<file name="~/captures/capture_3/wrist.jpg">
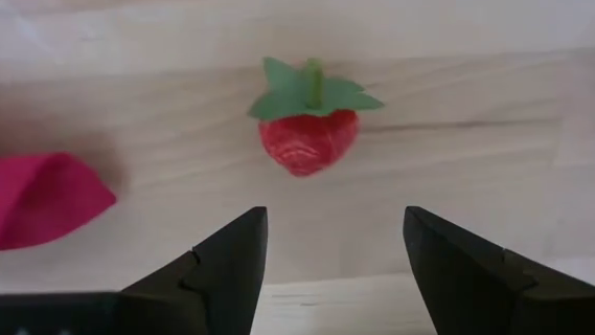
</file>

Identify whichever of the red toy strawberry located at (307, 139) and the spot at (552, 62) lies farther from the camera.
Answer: spot at (552, 62)
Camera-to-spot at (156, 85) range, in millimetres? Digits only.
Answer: 119
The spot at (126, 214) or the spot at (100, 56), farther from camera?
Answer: spot at (126, 214)
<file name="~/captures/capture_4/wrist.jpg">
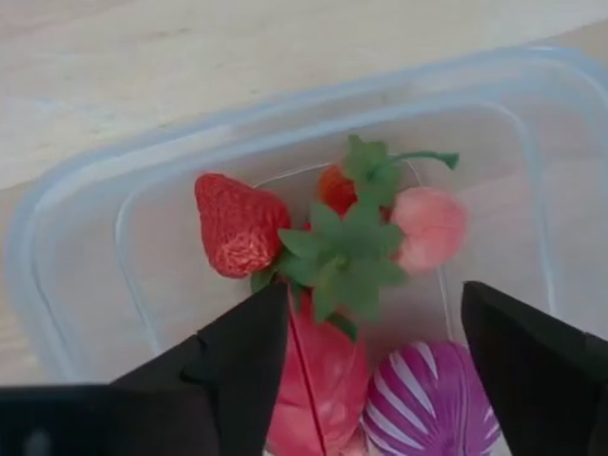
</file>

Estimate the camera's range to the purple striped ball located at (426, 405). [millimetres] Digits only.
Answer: 139
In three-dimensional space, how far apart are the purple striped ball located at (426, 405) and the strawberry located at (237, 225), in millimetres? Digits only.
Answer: 89
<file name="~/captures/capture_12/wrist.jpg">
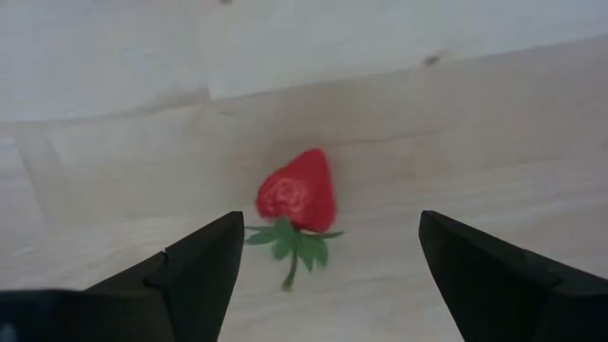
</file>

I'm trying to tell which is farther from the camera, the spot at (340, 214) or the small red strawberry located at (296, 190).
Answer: spot at (340, 214)
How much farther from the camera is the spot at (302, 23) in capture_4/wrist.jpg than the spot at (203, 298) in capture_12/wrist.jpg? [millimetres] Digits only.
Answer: 73
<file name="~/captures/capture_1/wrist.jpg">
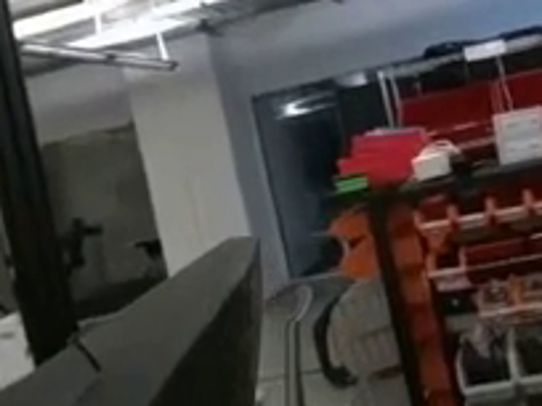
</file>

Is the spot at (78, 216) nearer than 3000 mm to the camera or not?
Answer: no
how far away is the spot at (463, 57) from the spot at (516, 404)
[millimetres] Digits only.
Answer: 3102
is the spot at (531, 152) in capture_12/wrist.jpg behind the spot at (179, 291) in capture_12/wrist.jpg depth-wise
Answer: yes
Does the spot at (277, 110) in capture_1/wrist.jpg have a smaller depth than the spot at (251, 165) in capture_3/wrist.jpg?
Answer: no
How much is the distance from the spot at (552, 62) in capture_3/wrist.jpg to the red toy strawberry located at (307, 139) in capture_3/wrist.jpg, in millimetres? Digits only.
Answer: 100
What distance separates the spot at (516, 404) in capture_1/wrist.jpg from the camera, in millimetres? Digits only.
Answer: 2393
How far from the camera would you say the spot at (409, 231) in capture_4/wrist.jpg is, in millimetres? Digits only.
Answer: 131
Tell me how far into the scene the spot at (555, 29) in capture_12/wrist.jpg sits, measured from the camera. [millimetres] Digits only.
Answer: 119
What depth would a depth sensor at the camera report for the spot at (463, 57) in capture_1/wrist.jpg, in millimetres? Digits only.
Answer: 5090
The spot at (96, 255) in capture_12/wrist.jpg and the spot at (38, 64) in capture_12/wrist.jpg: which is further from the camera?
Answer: spot at (96, 255) in capture_12/wrist.jpg
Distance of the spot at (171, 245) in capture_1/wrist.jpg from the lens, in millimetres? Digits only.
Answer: 5599
